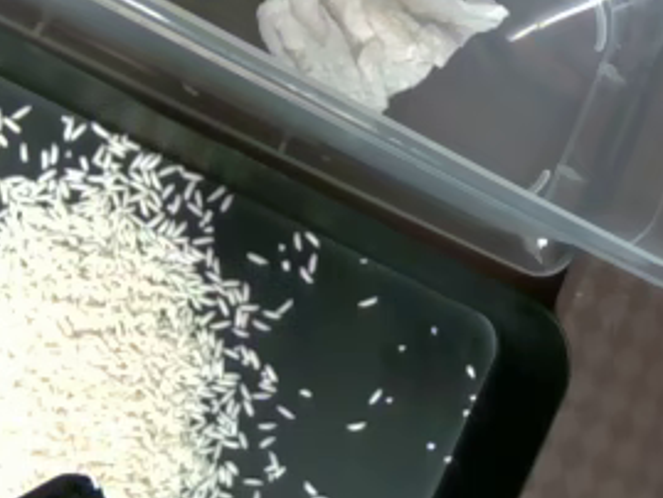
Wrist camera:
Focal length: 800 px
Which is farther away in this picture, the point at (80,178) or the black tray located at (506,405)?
The black tray located at (506,405).
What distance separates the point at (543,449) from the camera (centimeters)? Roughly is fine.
32 centimeters.
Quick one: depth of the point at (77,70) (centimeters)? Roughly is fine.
27 centimeters.
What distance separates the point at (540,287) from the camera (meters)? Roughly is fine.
0.32 meters.
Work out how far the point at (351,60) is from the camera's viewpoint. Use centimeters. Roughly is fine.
27 centimeters.
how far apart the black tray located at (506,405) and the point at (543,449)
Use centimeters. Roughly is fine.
3 centimeters.
